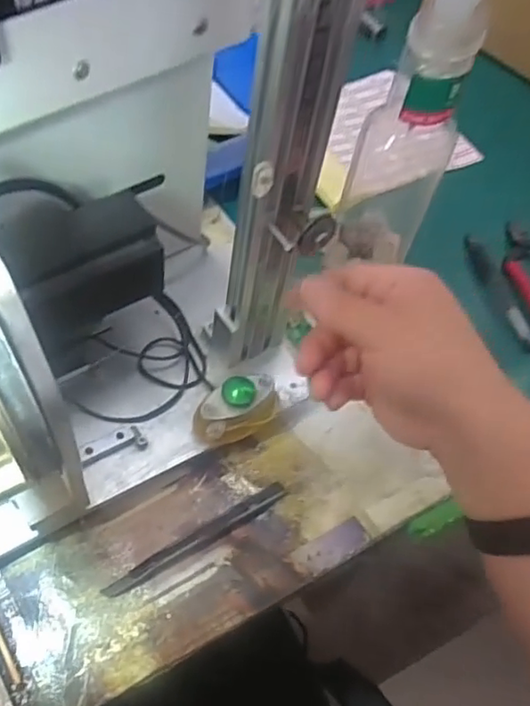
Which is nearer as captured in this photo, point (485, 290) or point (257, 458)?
point (257, 458)

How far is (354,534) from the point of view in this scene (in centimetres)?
40.1

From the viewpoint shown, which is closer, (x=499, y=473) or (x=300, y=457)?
(x=499, y=473)

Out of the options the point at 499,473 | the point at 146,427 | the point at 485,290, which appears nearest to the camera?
the point at 499,473

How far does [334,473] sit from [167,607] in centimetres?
15.4

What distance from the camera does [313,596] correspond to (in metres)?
1.023

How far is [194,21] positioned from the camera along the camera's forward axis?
35.7cm

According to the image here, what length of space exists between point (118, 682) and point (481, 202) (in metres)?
0.569

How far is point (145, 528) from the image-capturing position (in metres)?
0.392

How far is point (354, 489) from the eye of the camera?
0.421 m

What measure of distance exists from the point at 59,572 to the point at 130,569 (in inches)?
1.95

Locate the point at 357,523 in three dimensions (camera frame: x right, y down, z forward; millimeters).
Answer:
(64, 122, 406)

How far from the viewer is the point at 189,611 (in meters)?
0.357

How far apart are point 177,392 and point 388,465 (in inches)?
6.36

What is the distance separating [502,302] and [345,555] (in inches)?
10.49

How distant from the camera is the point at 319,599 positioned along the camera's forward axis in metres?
1.025

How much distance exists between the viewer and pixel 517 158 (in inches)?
27.16

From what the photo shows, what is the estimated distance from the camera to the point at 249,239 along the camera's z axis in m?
0.378

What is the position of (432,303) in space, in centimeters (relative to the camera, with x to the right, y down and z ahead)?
(9.0, -2.0, 37.1)

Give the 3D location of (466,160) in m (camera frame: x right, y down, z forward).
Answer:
(0.179, -0.163, 0.665)

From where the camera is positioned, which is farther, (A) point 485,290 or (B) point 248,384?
(A) point 485,290

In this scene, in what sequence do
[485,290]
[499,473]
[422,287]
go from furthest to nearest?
[485,290] → [422,287] → [499,473]

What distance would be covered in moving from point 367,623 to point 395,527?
73.8cm
